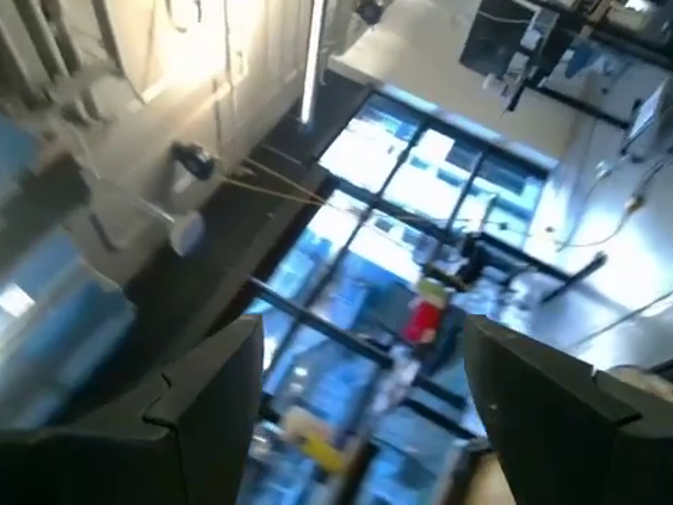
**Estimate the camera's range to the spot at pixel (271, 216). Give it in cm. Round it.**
About 390 centimeters.

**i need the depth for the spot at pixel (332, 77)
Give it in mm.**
About 4528 millimeters.

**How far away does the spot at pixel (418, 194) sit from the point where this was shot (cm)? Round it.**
About 434 centimeters.

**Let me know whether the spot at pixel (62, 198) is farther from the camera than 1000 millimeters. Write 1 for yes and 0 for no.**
1

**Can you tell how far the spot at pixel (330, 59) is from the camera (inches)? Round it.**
About 174 inches.

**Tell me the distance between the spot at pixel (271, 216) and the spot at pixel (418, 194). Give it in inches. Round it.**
About 56 inches.

